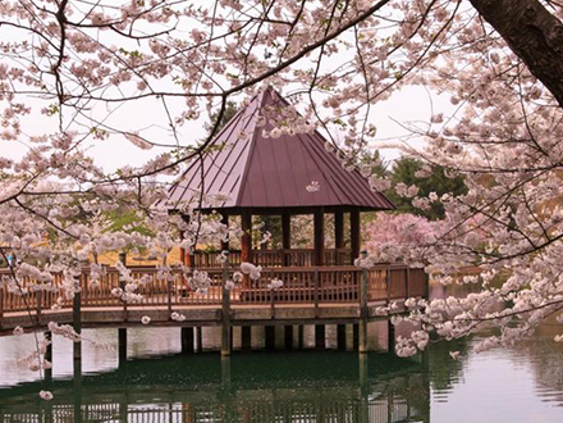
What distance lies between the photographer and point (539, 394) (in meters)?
17.0

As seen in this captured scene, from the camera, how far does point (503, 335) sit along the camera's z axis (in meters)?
9.92

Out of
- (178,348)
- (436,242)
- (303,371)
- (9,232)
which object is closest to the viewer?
(436,242)

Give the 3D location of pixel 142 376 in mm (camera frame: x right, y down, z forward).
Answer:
(-2815, 3334, 20574)

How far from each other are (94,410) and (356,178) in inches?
373

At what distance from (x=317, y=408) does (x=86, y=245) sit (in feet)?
29.7

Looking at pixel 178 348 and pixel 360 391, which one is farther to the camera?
pixel 178 348

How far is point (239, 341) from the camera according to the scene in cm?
2747

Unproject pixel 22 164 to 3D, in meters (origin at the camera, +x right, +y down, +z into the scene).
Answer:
(-1.96, -0.35, 7.65)

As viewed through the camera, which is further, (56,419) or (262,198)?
(262,198)

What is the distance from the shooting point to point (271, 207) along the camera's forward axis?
2166 cm

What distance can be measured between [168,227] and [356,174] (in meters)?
16.3

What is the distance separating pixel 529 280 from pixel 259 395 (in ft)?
26.9

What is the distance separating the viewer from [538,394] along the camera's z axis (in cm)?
1702

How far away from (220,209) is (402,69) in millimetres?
16414

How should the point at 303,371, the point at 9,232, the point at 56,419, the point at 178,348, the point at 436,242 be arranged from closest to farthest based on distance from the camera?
1. the point at 436,242
2. the point at 9,232
3. the point at 56,419
4. the point at 303,371
5. the point at 178,348

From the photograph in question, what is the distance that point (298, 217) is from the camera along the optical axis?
4121cm

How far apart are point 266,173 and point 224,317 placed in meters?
3.68

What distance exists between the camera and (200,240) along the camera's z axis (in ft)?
21.7

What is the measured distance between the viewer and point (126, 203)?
21.0 feet

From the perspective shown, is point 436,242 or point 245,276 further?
point 245,276

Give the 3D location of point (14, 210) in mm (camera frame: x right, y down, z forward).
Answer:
(-2290, -5, 8687)

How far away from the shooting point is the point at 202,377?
2002 cm
